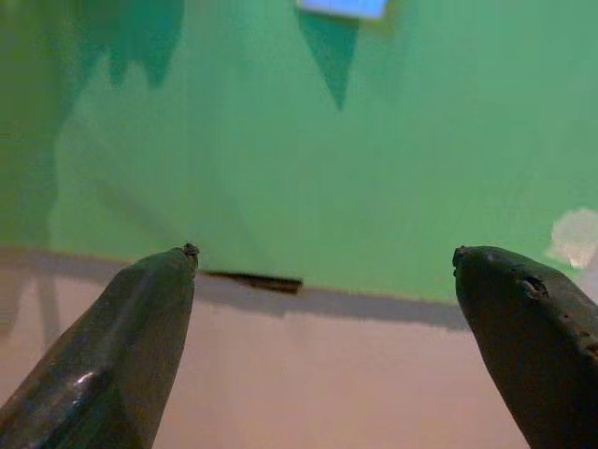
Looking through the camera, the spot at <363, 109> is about 0.246 m away.
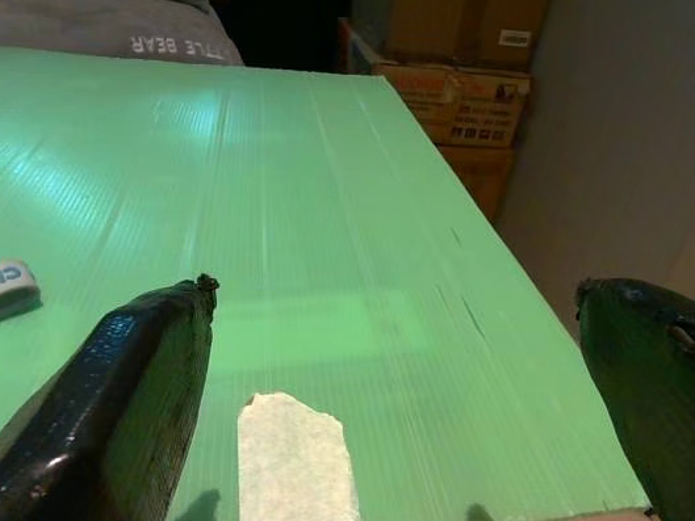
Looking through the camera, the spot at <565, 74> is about 0.865 m away.
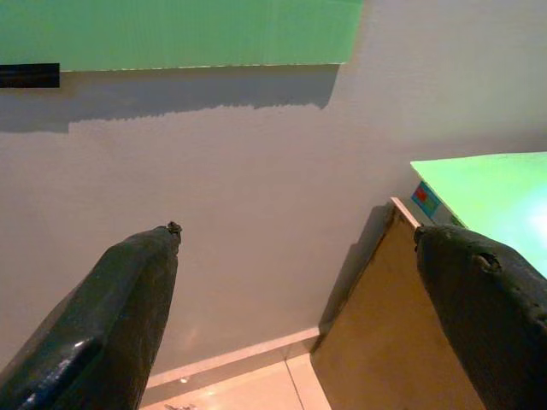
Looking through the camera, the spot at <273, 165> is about 0.392 m away.
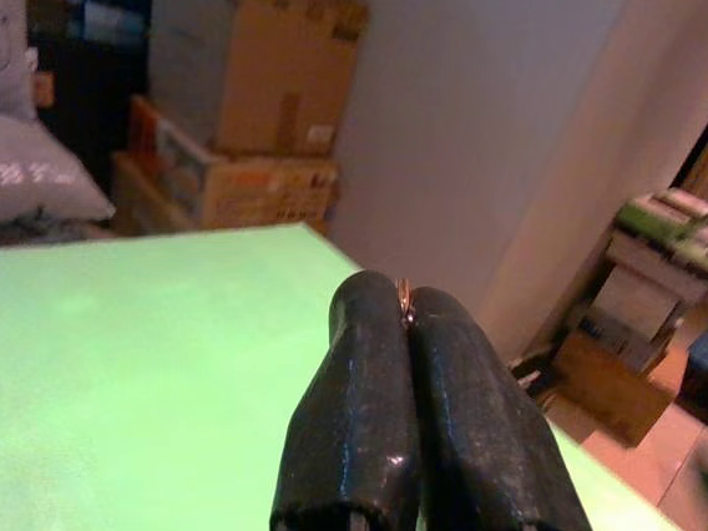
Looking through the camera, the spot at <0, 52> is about 0.661 m away.
